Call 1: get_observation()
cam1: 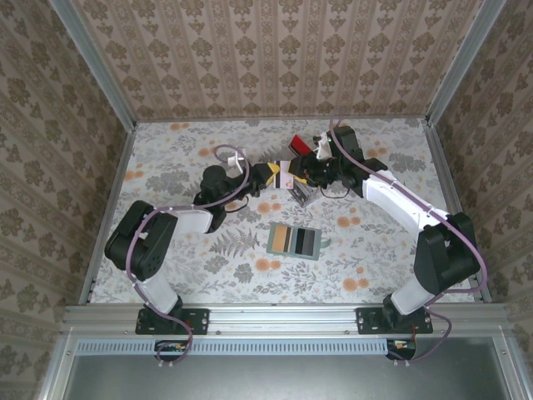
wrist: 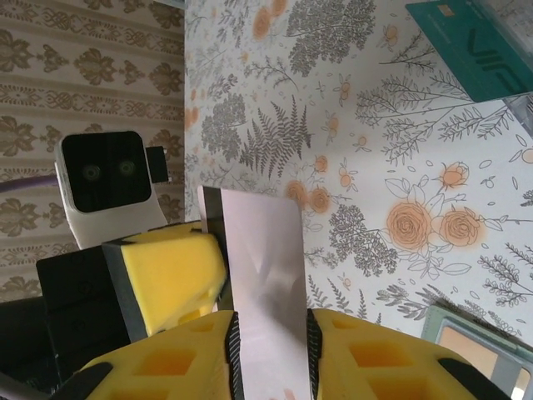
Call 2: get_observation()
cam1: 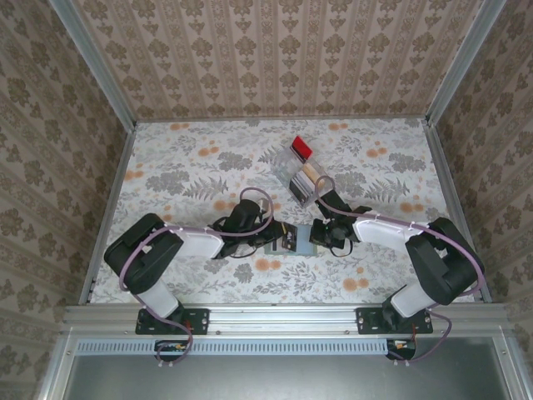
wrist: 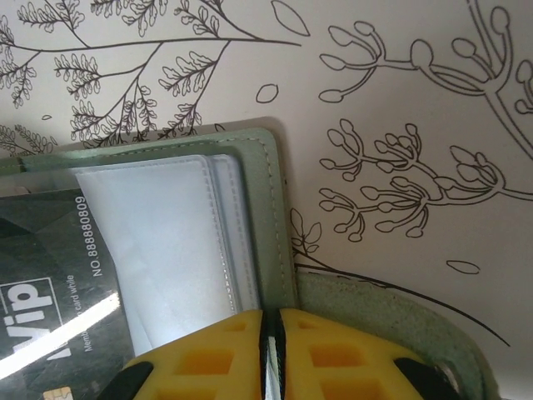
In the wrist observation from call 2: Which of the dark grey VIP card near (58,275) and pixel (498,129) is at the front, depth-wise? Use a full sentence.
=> In the depth comparison of the dark grey VIP card near (58,275) and pixel (498,129), the closer one is pixel (498,129).
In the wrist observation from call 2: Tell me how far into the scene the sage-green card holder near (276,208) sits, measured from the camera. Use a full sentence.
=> The sage-green card holder near (276,208) sits 8.6 centimetres from the camera.
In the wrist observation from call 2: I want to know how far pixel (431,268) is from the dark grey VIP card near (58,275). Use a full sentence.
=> From pixel (431,268) to the dark grey VIP card near (58,275) it is 11.2 centimetres.
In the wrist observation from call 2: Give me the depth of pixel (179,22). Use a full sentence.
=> The camera sees pixel (179,22) at a depth of 8.3 centimetres.
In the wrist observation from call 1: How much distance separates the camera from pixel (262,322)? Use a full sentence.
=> Pixel (262,322) sits 10.6 centimetres from the camera.
